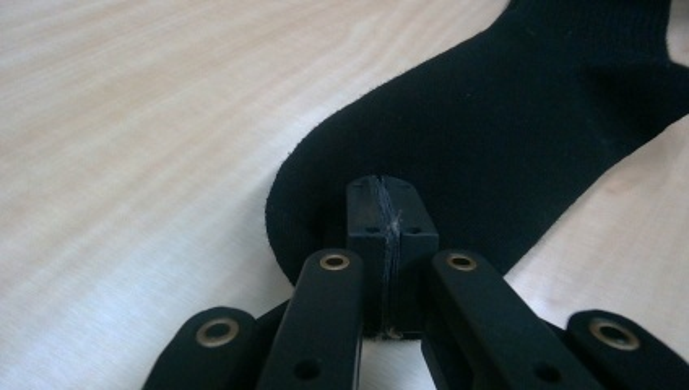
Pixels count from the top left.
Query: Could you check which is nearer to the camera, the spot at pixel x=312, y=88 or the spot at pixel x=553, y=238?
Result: the spot at pixel x=553, y=238
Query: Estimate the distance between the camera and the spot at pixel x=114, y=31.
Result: roughly 5.7 in
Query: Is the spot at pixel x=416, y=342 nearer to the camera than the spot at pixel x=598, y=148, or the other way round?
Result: the spot at pixel x=416, y=342
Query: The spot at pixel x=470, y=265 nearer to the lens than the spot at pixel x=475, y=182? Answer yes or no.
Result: yes
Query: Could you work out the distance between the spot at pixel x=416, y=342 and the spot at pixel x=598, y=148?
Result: roughly 4.2 in
